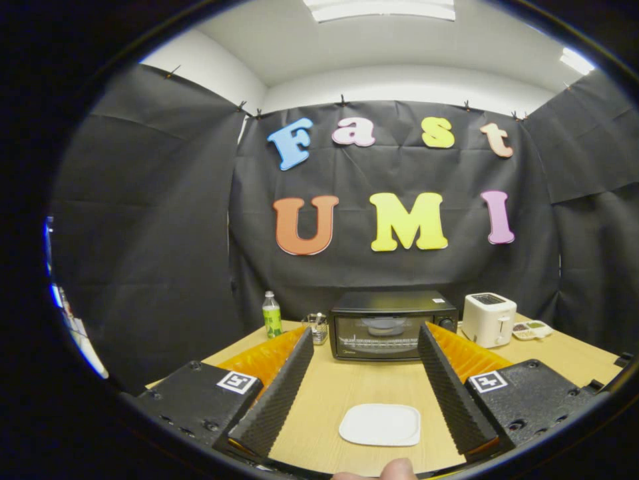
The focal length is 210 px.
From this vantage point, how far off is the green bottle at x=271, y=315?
Depth: 0.679m.

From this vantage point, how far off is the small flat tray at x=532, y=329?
Depth: 0.377m.

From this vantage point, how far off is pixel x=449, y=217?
Depth: 0.852m.

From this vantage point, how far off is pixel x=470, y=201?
Depth: 0.822m.

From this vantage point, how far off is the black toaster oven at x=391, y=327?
Depth: 0.446m.

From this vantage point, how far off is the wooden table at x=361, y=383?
Depth: 0.401m.

